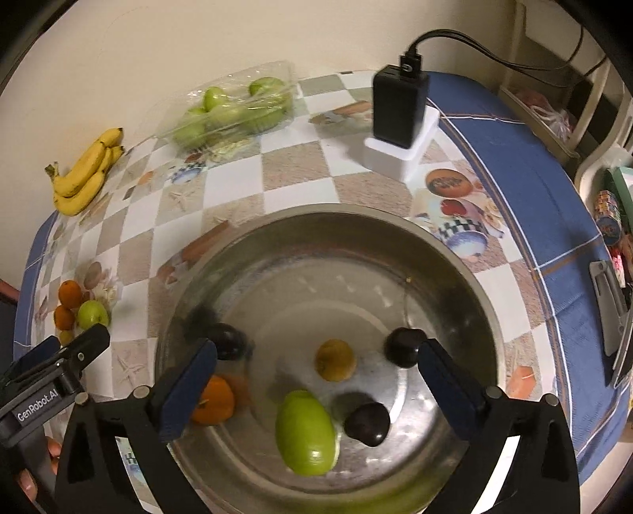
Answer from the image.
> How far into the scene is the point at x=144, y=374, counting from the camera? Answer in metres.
approx. 0.170 m
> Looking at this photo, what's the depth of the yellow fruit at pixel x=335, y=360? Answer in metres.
approx. 0.136 m
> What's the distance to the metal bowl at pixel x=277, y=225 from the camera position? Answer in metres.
approx. 0.168 m
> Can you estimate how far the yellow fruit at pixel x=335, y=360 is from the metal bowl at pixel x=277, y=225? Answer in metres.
approx. 0.098 m
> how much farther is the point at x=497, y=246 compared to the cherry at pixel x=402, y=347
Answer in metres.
approx. 0.031 m
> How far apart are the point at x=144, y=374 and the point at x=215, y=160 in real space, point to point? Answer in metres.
approx. 0.248 m
